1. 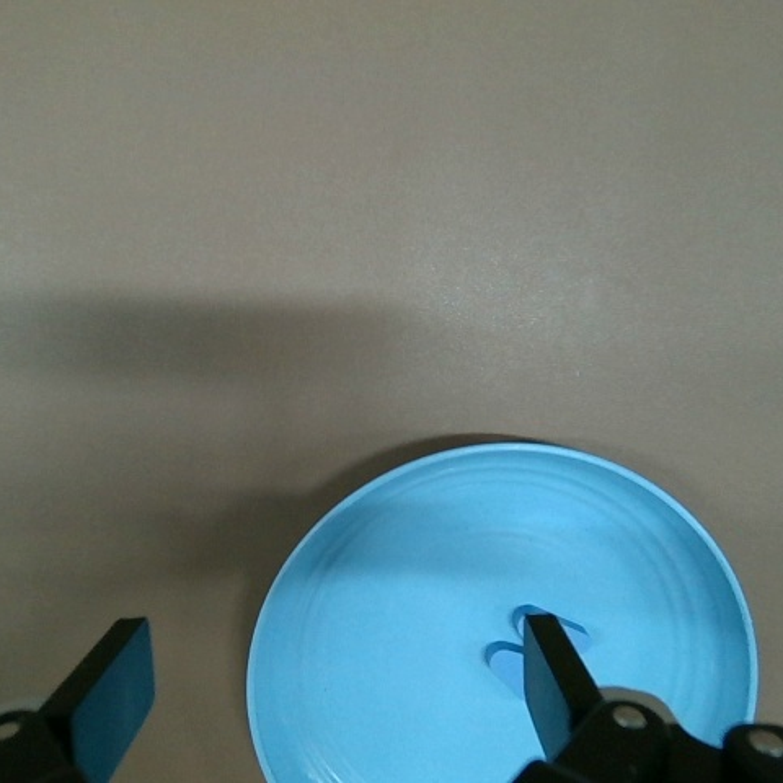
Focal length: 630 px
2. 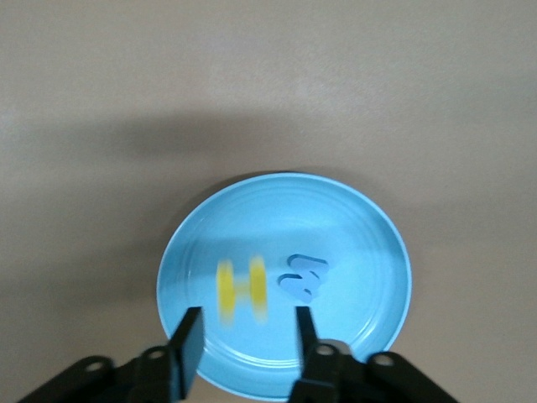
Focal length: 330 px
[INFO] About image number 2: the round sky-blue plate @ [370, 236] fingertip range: 13.3cm.
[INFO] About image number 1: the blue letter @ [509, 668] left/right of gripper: Right.
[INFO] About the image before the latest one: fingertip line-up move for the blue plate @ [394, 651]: Right 1.7cm / down 5.7cm.
